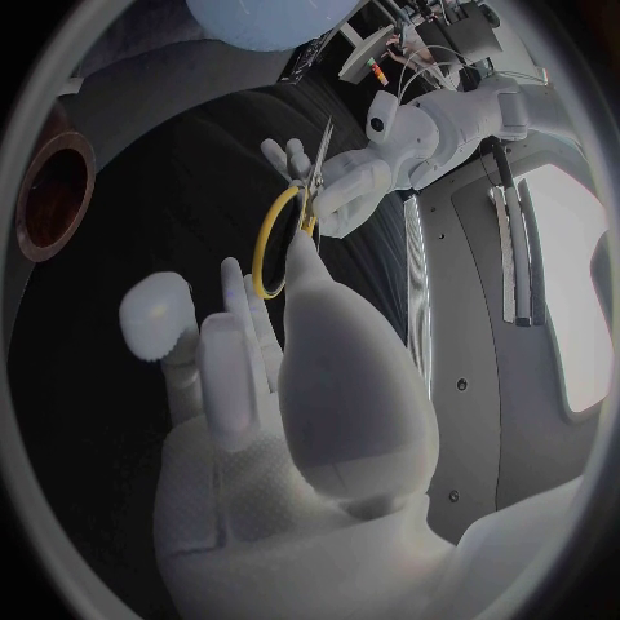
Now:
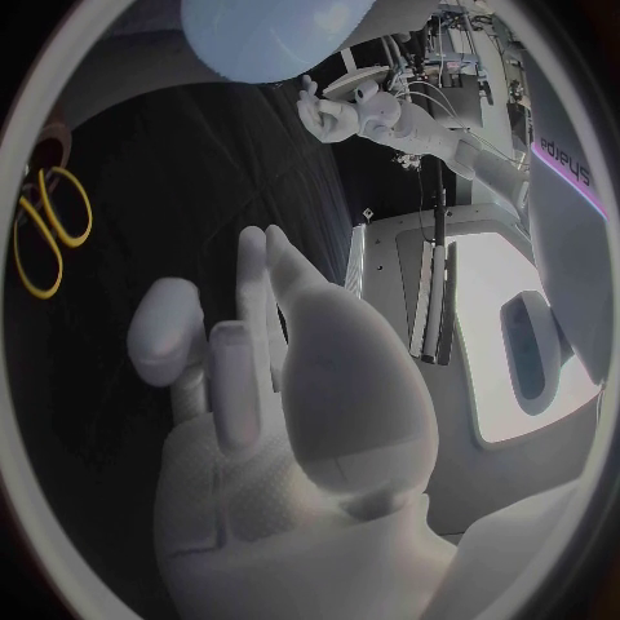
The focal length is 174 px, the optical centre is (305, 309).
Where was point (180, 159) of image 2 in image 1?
[221, 182]
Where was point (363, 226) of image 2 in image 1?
[414, 198]
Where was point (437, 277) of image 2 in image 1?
[515, 224]
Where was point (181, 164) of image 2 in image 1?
[224, 186]
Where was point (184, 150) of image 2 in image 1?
[223, 173]
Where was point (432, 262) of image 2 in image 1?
[506, 209]
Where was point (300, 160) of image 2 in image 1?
[337, 150]
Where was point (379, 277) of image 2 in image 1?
[441, 247]
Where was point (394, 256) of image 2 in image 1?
[454, 220]
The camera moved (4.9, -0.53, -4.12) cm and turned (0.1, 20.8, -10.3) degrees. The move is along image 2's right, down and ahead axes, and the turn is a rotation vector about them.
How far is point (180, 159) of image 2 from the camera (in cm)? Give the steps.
In image 1: (221, 182)
Lens distortion: too large to triangulate
Depth: about 46.6 cm
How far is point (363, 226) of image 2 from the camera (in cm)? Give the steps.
In image 1: (414, 198)
Lens distortion: too large to triangulate
Depth: about 311.9 cm
